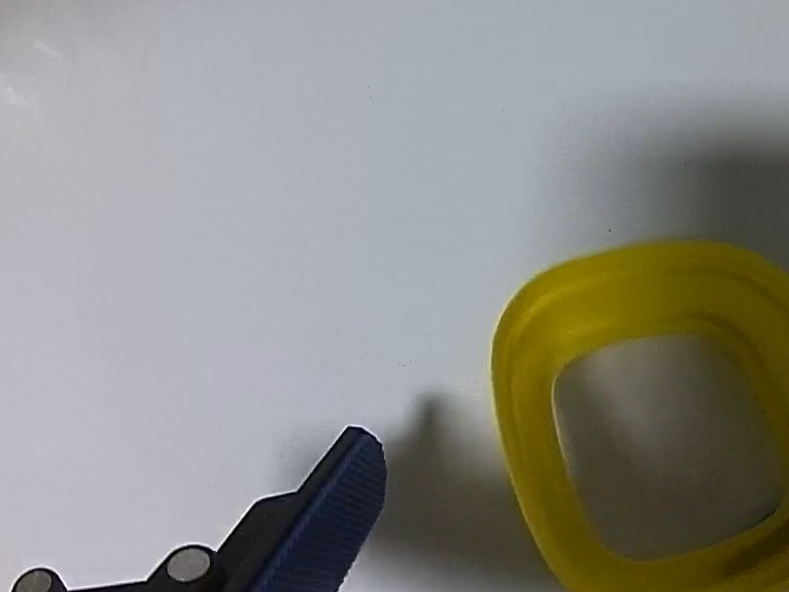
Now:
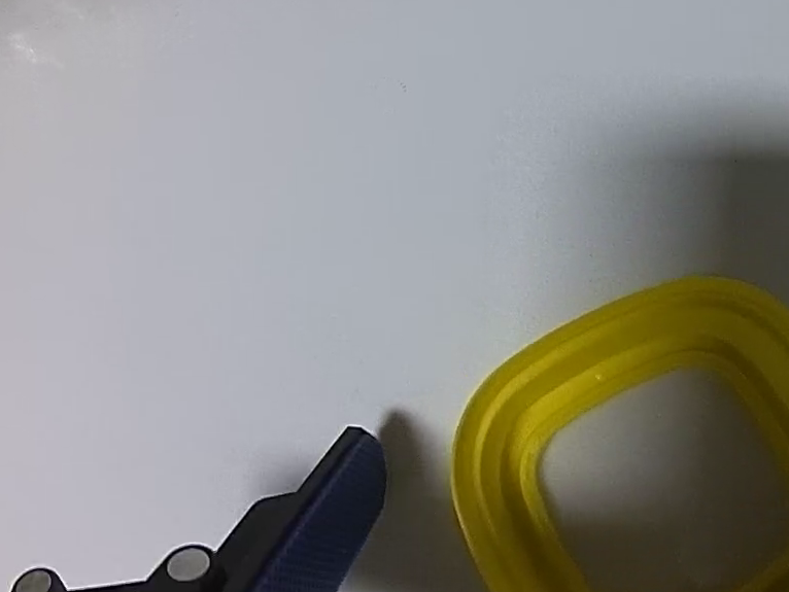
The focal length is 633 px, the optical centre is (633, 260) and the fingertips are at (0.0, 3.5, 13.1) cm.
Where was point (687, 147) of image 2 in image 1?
[661, 143]
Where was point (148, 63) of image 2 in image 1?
[138, 93]
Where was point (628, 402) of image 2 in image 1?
[620, 353]
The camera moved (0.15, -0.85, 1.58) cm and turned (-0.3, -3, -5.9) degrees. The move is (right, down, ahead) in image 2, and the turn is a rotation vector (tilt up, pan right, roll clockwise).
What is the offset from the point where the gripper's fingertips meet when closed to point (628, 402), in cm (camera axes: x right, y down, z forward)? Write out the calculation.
Match in image 1: (620, 353)
Lens distortion: small
Corrected for the turn = (620, 353) rotated by (0.3, 3, 5.9) degrees = (644, 349)
Disparity in y = 349 − 402 = -53 px
Pixels from centre = 349 − 260 = 89 px
Depth = (focal length × move down − pixels from centre × move ahead) ÷ disparity = (633 × (-0.85) − 89 × 1.58) ÷ (-53) = (-538.05 − 140.62) ÷ (-53) = -678.67 ÷ (-53) = 12.8 cm
Right of the camera = (x − centre x) × depth ÷ focal length = (628 − 633) × 12.8 ÷ 633 = -0.1 cm
Down from the camera = (y − centre y) × depth ÷ focal length = (402 − 260) × 12.8 ÷ 633 = 2.9 cm
From the fingertips = (right, down, depth) − fingertips = (-0.1, 2.9, 12.8) − (0.0, 3.5, 13.1) = (-0.1, -0.6, -0.3) cm
Is that point where the fingertips would close? yes
